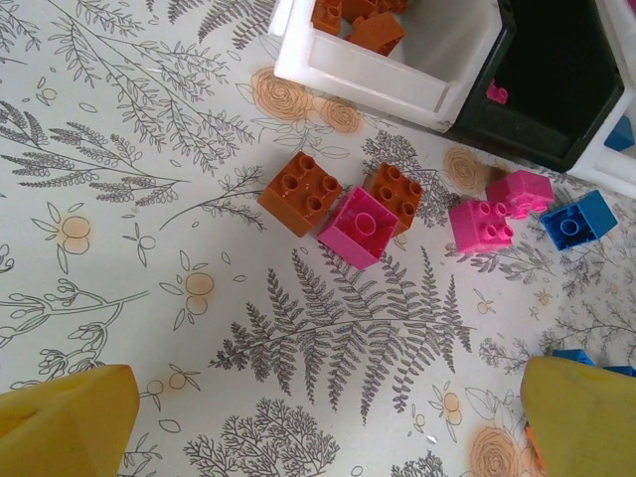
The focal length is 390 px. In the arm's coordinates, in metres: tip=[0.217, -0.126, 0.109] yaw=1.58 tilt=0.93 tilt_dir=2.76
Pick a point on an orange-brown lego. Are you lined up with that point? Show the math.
Orange-brown lego: pixel (301, 194)
Spot straight below the gripper: (231, 389)
Offset right in the image ≈ 0.024 m
Offset up in the image ≈ 0.093 m
Image right, in the arm's axes = (cos(yaw), sin(yaw)) = (cos(1.58), sin(1.58)) = (-0.009, 1.000)
Image up, in the arm's axes = (-sin(yaw), cos(yaw)) = (-1.000, -0.009)
Move = offset right × image right + offset up × image up = 0.024 × (-0.009, 1.000) + 0.093 × (-1.000, -0.009) = (-0.093, 0.023) m
New position = tip + move = (0.217, -0.126) + (-0.093, 0.023) = (0.124, -0.103) m
Length of the move = √((-0.093)² + 0.023²) = 0.096 m
Lined up (within 0.02 m)? 0.096 ≥ 0.02, so no
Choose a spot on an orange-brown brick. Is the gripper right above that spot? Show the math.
Orange-brown brick: pixel (379, 34)
Spot straight below the gripper: (231, 389)
Offset right in the image ≈ 0.069 m
Offset up in the image ≈ 0.209 m
Image right, in the arm's axes = (cos(yaw), sin(yaw)) = (cos(1.58), sin(1.58)) = (-0.009, 1.000)
Image up, in the arm's axes = (-sin(yaw), cos(yaw)) = (-1.000, -0.009)
Move = offset right × image right + offset up × image up = 0.069 × (-0.009, 1.000) + 0.209 × (-1.000, -0.009) = (-0.210, 0.067) m
New position = tip + move = (0.217, -0.126) + (-0.210, 0.067) = (0.007, -0.059) m
Length of the move = √((-0.210)² + 0.067²) = 0.220 m
Lined up (within 0.02 m)? 0.220 ≥ 0.02, so no
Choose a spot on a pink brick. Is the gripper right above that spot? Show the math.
Pink brick: pixel (359, 231)
Spot straight below the gripper: (231, 389)
Offset right in the image ≈ 0.056 m
Offset up in the image ≈ 0.076 m
Image right, in the arm's axes = (cos(yaw), sin(yaw)) = (cos(1.58), sin(1.58)) = (-0.009, 1.000)
Image up, in the arm's axes = (-sin(yaw), cos(yaw)) = (-1.000, -0.009)
Move = offset right × image right + offset up × image up = 0.056 × (-0.009, 1.000) + 0.076 × (-1.000, -0.009) = (-0.077, 0.055) m
New position = tip + move = (0.217, -0.126) + (-0.077, 0.055) = (0.140, -0.071) m
Length of the move = √((-0.077)² + 0.055²) = 0.095 m
Lined up (within 0.02 m)? 0.095 ≥ 0.02, so no
